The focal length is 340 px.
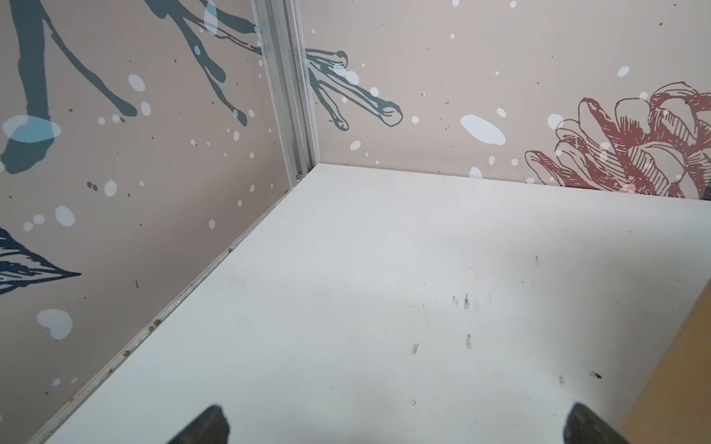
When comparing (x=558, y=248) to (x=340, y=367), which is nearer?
(x=340, y=367)

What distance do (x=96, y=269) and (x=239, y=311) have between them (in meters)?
0.125

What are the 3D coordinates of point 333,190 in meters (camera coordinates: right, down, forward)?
(-0.026, -0.039, 0.443)

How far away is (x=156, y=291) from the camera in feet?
1.182

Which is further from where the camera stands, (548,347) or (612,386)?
(548,347)

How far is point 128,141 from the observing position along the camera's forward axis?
321 millimetres

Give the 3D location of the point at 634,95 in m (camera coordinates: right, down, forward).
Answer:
(0.332, -0.141, 0.365)

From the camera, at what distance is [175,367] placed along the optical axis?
25.3 centimetres

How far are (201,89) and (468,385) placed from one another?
37.3 cm

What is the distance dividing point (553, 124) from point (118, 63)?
464 mm

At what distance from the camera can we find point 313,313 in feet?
0.917

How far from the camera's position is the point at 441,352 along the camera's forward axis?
0.235 meters

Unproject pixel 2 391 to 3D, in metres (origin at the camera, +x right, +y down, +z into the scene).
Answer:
(-0.240, 0.110, 0.259)

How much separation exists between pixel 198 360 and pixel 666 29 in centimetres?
53.9

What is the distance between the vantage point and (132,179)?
0.328 metres

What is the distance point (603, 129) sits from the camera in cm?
39.2

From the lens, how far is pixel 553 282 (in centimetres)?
27.6

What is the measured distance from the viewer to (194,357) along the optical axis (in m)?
0.259

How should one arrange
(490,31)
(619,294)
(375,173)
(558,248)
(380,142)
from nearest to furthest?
(619,294) < (558,248) < (490,31) < (375,173) < (380,142)

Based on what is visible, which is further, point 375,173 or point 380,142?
point 380,142

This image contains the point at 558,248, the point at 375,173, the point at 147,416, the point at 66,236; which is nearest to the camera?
the point at 147,416

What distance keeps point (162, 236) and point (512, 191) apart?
1.287 feet
